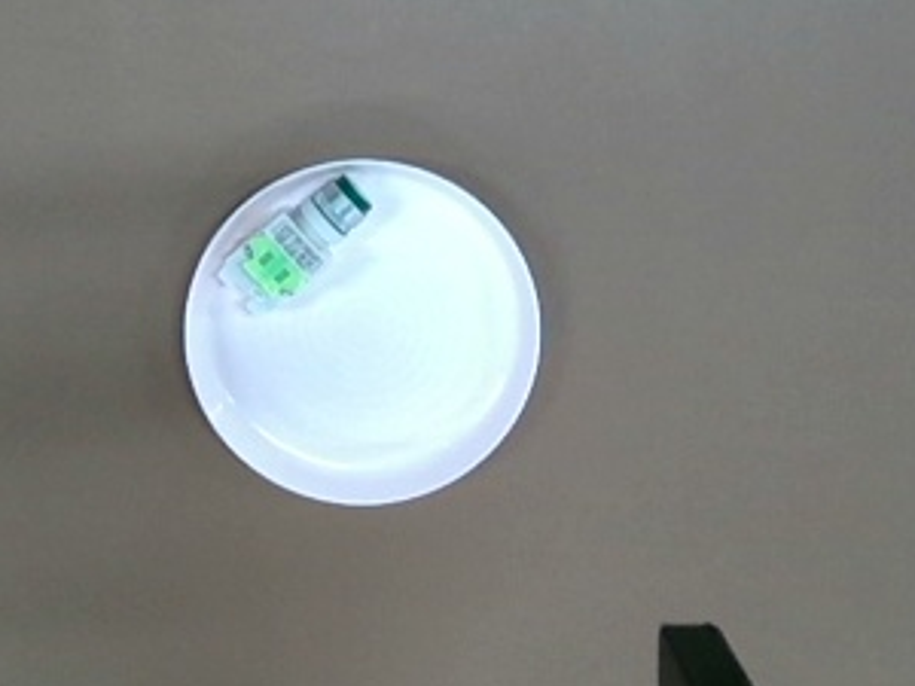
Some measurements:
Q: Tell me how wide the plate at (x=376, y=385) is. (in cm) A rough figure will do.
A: 19 cm
